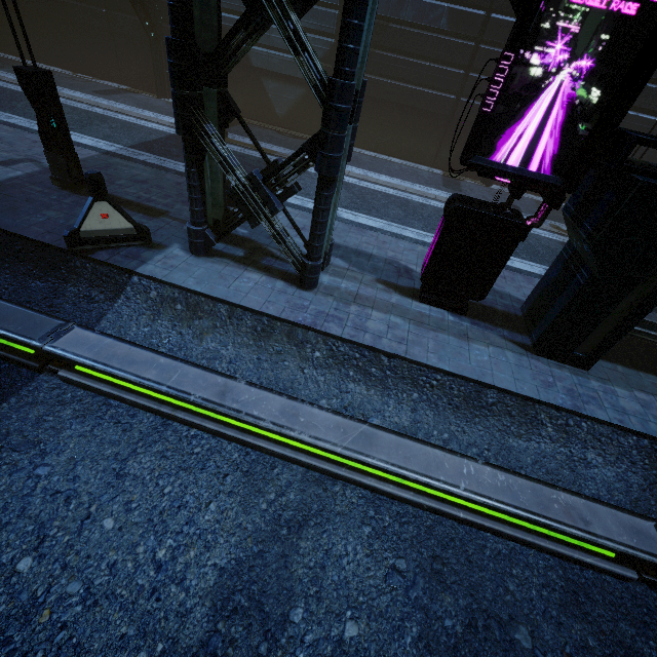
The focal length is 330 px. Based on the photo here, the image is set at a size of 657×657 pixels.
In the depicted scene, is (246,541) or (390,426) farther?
(390,426)

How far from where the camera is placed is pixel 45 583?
3.80 meters

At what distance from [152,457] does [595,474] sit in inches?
296

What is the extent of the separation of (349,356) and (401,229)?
5.92 m

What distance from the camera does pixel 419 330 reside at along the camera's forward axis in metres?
6.78

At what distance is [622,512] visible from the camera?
495 centimetres

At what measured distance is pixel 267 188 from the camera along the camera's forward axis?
6086 mm

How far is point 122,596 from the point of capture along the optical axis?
3.83m

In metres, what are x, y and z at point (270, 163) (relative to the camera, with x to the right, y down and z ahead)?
(-1.19, -3.38, 6.73)

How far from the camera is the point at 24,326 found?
552cm

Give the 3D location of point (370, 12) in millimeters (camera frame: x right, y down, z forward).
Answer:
(608, -4613, 4801)

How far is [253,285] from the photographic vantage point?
22.6 ft

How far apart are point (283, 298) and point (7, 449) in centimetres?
486

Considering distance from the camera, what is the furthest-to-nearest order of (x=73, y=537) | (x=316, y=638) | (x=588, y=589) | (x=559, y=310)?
(x=559, y=310), (x=588, y=589), (x=73, y=537), (x=316, y=638)

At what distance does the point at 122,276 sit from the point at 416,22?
16.0m

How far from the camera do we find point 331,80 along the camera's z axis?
185 inches

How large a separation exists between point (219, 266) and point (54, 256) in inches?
130

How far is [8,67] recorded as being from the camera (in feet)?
55.8

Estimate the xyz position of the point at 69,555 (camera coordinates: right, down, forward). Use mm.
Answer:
(-3169, 2780, 4016)

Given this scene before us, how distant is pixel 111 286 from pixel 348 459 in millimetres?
5790

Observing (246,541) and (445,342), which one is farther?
(445,342)

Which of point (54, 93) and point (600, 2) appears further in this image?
point (54, 93)

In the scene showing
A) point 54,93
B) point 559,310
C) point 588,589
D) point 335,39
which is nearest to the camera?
point 588,589
